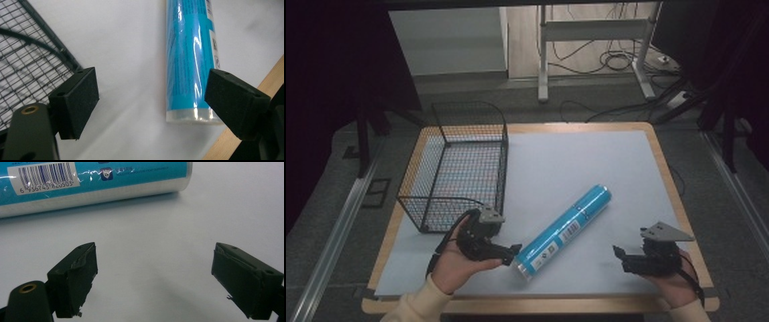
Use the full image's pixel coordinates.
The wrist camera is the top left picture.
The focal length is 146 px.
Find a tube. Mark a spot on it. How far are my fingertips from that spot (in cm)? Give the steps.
Where the fingertips would meet: at (148, 73), depth ≈ 10.8 cm
Tube: at (191, 60), depth ≈ 14.8 cm
Ahead = object depth - fingertip depth = 14.8 - 10.8 = 4.0 cm
Right of the fingertips ≈ 4.5 cm
Down from the fingertips ≈ -1.6 cm
Straight-line distance = √(ahead² + right² + down²) = √(4.0² + 4.5² + (-1.6)²) = 6.2 cm
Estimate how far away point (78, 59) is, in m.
0.200
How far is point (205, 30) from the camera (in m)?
0.158
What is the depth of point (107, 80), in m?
0.194
